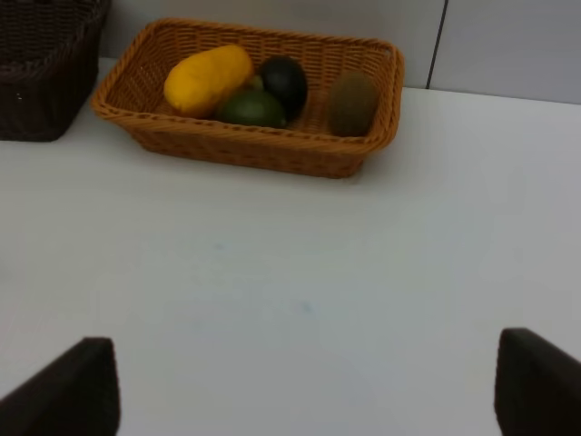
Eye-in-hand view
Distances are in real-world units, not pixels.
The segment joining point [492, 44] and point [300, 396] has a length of 46 cm.
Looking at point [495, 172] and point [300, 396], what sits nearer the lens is point [300, 396].
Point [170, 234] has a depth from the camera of 50 cm.
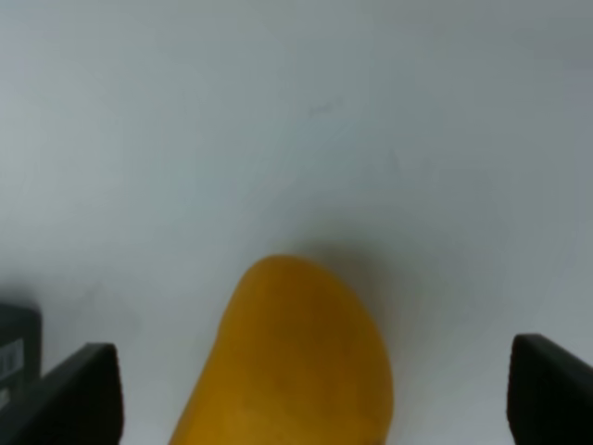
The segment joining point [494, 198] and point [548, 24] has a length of 6 cm.
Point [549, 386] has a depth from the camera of 9 cm.
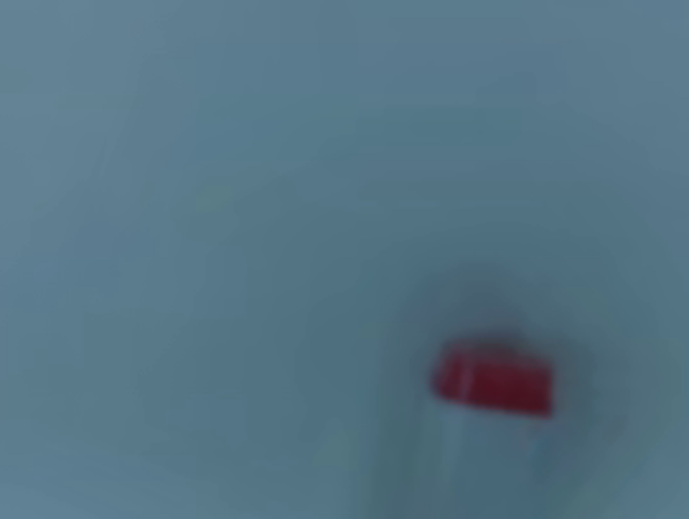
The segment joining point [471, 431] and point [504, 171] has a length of 3 cm.
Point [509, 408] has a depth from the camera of 18 cm.
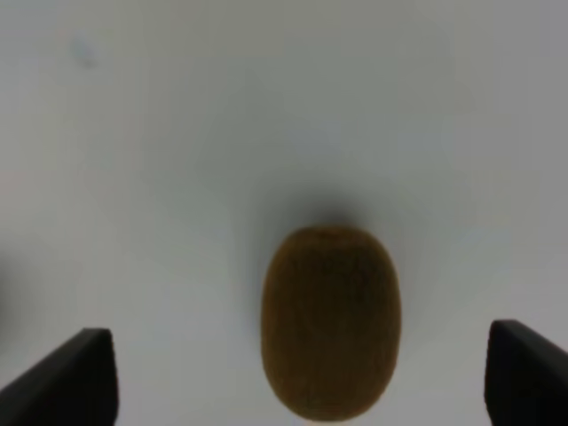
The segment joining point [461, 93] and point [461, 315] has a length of 10 cm.
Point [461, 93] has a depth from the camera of 23 cm.
